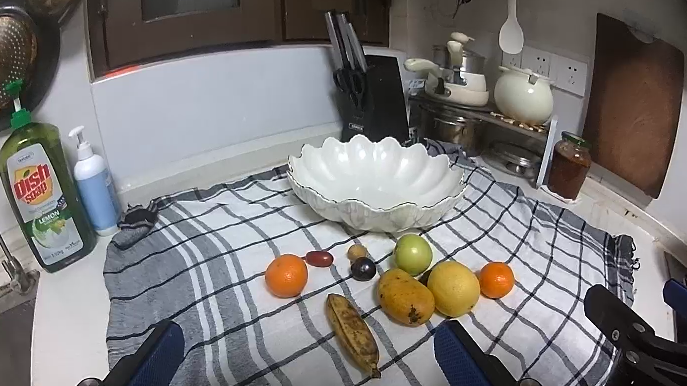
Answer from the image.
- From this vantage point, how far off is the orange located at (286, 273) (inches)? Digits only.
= 12.4
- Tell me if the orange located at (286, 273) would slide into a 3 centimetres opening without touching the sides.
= Nope.
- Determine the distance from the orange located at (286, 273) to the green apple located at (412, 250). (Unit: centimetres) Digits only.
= 14.4
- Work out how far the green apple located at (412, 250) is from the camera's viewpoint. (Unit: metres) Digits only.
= 0.333
